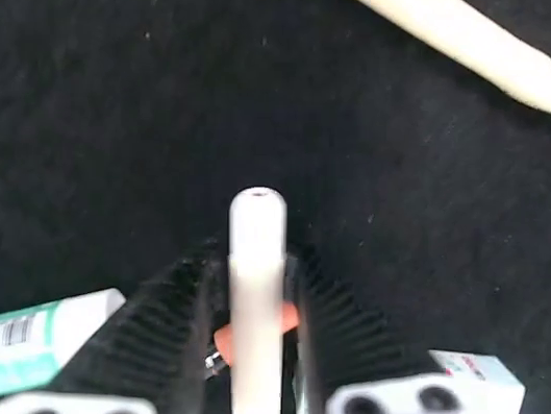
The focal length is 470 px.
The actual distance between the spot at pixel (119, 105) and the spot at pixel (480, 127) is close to 90mm.
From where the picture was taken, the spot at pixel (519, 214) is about 122mm away.
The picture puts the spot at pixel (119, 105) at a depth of 115mm.
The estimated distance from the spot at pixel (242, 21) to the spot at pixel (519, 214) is 87mm.
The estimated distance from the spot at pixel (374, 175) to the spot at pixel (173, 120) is 52mm.
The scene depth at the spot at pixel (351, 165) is 119mm.
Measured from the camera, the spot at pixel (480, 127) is 116mm away.
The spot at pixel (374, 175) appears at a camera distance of 120mm.
